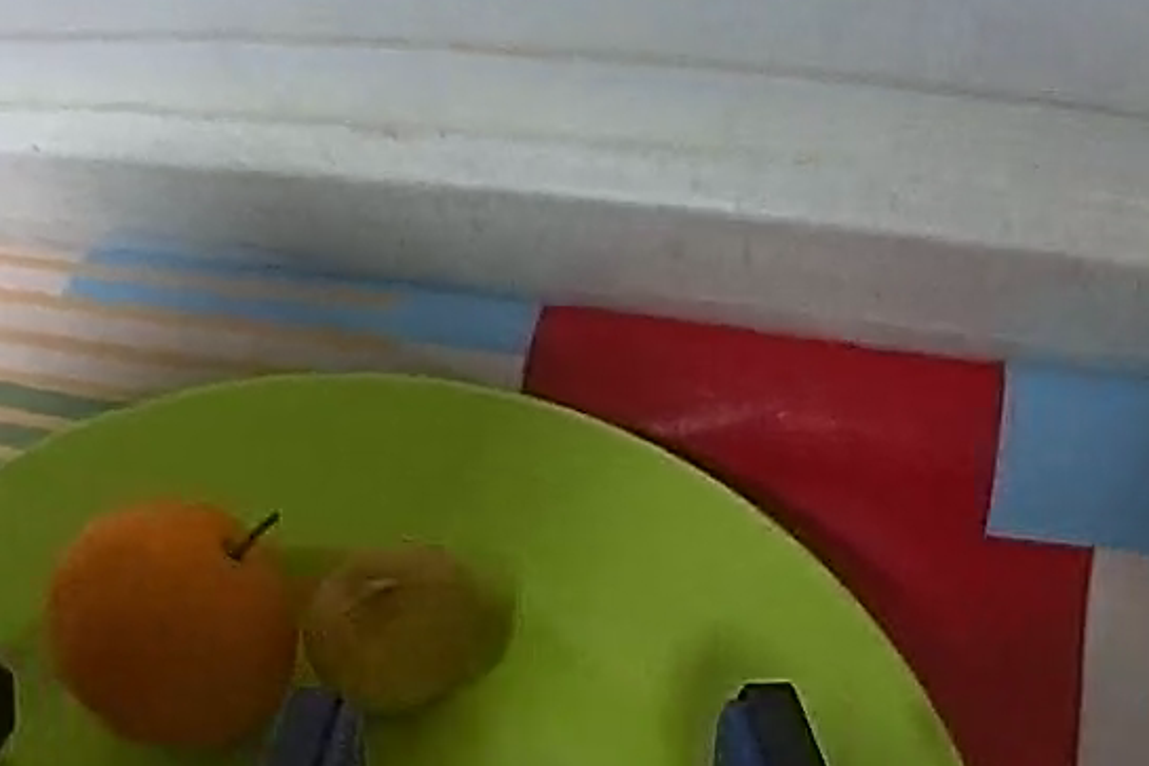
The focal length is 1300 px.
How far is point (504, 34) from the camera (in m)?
0.222
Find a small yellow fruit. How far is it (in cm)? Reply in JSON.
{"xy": [407, 621], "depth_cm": 19.4}
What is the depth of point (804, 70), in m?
0.210
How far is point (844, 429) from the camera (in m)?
0.218
